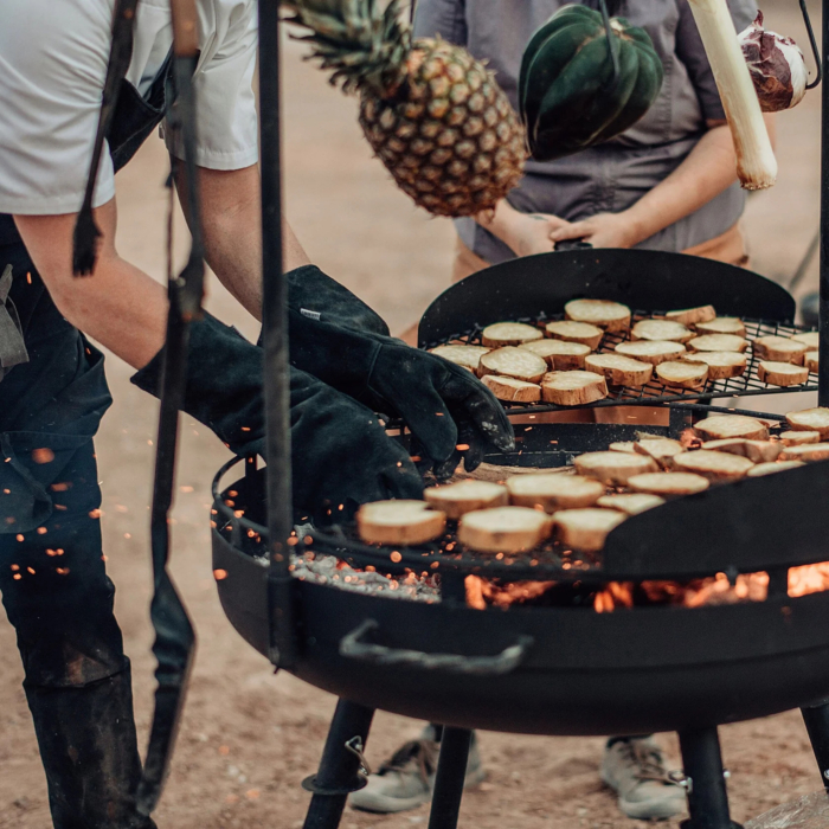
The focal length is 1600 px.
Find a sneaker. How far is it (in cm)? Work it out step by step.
Pixel: (411, 777)
Edge pixels: (351, 803), (476, 747)
Size in pixels = √((476 − 351)² + (803 − 747)²) = 137 px
Actual size ≈ 19.9 cm
Depth = focal length × actual size / size in pixels = 1600 × 19.9 / 137 = 232.4 cm
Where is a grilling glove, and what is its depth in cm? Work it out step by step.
Pixel: (316, 423)
Edge pixels: (162, 349), (421, 496)
Size in pixels = √((421 − 162)² + (496 − 349)²) = 298 px
Actual size ≈ 30.6 cm
Depth = focal length × actual size / size in pixels = 1600 × 30.6 / 298 = 164.3 cm
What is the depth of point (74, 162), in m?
1.660
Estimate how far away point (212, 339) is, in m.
1.673
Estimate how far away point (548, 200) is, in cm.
245.9
